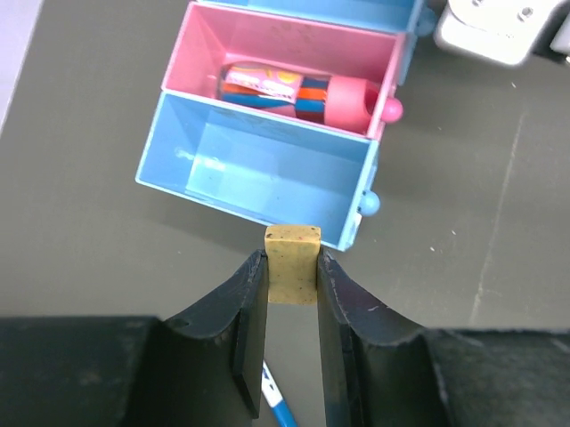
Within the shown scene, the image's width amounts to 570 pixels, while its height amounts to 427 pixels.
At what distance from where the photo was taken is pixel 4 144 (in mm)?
391

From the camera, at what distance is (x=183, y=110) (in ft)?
0.955

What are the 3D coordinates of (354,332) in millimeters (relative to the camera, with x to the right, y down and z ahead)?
(12, 23, 66)

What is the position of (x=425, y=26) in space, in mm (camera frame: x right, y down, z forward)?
(103, -143, 262)

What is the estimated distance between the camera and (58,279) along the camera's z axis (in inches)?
13.99

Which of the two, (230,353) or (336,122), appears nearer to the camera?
(230,353)

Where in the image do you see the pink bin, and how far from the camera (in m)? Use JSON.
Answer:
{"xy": [294, 45], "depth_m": 0.281}

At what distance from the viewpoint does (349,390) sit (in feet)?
0.197

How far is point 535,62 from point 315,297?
28.0cm

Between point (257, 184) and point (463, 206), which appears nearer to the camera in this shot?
point (463, 206)

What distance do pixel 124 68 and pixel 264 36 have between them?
177mm

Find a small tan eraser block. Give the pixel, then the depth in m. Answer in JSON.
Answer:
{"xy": [293, 250], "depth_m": 0.136}

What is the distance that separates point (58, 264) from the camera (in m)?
0.357

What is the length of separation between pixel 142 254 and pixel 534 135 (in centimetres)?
35.9

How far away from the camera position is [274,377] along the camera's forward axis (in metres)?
0.296

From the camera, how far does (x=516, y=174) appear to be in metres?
0.273

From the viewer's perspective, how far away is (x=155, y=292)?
32.9 centimetres

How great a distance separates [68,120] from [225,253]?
0.236m

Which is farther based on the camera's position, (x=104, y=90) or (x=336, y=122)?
(x=104, y=90)
